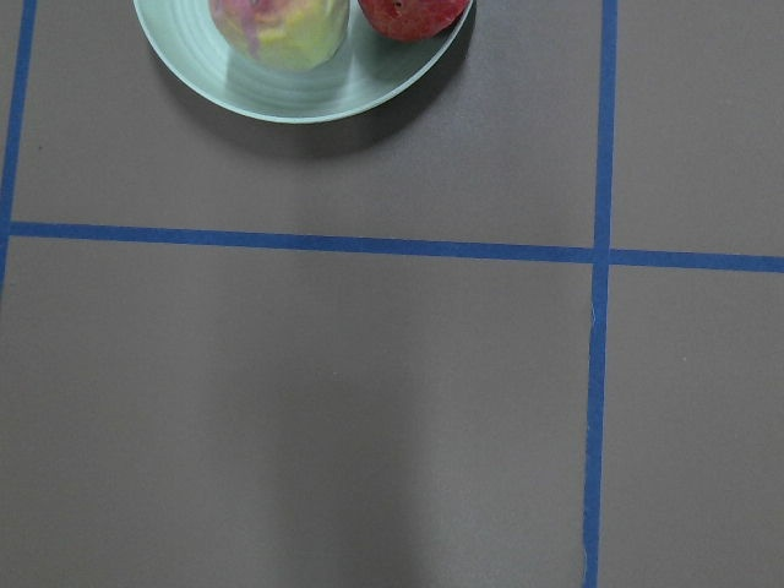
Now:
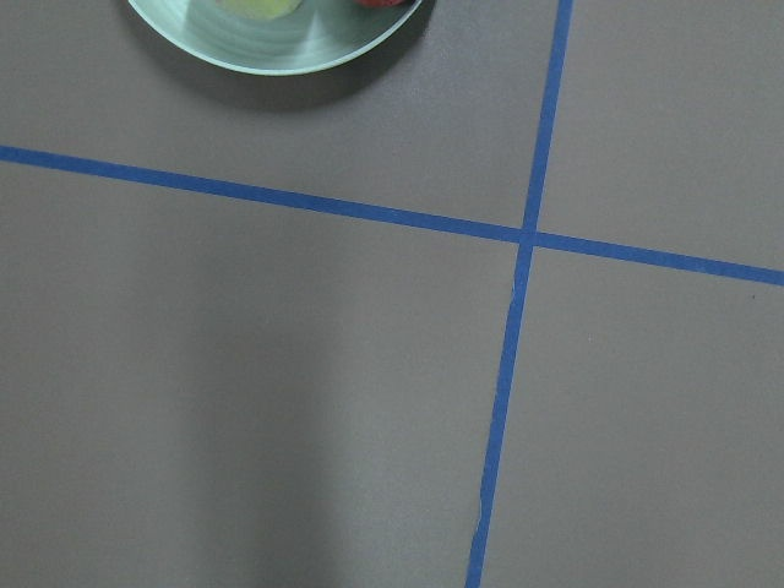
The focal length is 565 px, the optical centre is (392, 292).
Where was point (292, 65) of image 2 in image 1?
[335, 110]
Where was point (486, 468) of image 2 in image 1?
[587, 511]
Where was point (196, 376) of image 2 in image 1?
[268, 437]
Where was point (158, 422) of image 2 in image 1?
[234, 488]
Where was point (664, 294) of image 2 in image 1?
[761, 301]
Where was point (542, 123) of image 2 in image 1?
[601, 134]
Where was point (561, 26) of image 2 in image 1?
[609, 33]
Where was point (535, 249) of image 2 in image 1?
[611, 267]
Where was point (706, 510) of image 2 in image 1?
out of view
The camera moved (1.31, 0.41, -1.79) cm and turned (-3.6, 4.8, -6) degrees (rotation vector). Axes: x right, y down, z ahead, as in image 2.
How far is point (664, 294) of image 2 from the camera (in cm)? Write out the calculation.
In image 1: (761, 301)
Lens distortion: small
Without the rotation = (761, 301) rotated by (3.6, -4.8, 6) degrees = (696, 300)
Parallax in x = 696 − 664 = 32 px
Pixels from centre = 696 − 392 = 304 px
Depth = (focal length × move right − pixels from centre × move ahead) ÷ parallax = (565 × 1.31 − 304 × (-1.79)) ÷ 32 = (740.15 − (-544.16)) ÷ 32 = 1284.31 ÷ 32 = 40.1 cm
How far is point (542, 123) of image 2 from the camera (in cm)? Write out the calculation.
In image 1: (601, 134)
Lens distortion: small
Without the rotation = (601, 134) rotated by (3.6, -4.8, 6) degrees = (569, 120)
Parallax in x = 569 − 542 = 27 px
Pixels from centre = 569 − 392 = 177 px
Depth = (focal length × move right − pixels from centre × move ahead) ÷ parallax = (565 × 1.31 − 177 × (-1.79)) ÷ 27 = (740.15 − (-316.83)) ÷ 27 = 1056.98 ÷ 27 = 39.1 cm
